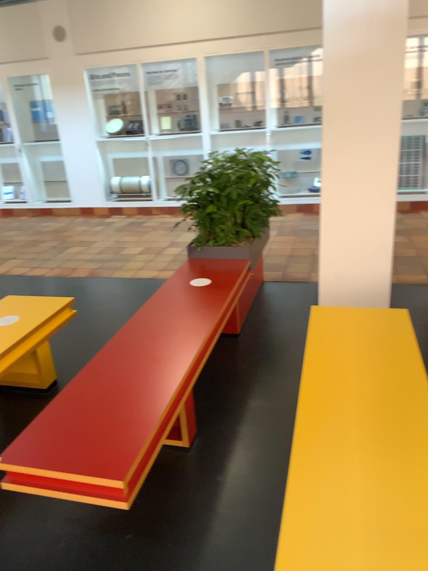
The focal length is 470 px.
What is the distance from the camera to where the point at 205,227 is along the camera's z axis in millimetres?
3639

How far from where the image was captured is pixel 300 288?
4.03m

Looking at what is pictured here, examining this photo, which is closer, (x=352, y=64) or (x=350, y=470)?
(x=350, y=470)

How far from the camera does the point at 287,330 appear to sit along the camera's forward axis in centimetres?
334

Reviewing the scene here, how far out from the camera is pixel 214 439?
2.35 metres

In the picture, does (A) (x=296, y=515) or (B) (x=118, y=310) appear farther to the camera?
(B) (x=118, y=310)

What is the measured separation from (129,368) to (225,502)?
2.34 ft

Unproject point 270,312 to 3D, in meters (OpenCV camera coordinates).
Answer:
(0.44, 0.26, 3.65)

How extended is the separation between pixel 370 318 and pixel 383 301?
1.19 metres

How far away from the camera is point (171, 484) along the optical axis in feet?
6.85

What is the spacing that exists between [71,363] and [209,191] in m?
1.59

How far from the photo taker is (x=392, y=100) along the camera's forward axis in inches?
119

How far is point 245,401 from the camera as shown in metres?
2.62

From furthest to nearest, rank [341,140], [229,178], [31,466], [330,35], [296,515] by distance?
1. [229,178]
2. [341,140]
3. [330,35]
4. [31,466]
5. [296,515]

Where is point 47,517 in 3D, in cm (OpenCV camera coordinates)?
(-70, 100, 197)

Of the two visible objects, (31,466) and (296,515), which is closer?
(296,515)

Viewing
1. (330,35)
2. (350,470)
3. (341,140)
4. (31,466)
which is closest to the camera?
(350,470)

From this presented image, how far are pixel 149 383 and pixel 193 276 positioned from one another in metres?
1.29

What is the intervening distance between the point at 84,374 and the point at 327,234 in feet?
6.81

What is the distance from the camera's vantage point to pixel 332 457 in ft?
5.10

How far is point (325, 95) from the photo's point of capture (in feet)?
10.2

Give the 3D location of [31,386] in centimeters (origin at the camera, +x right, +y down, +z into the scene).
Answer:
(-107, 62, 276)

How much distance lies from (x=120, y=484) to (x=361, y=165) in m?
2.56
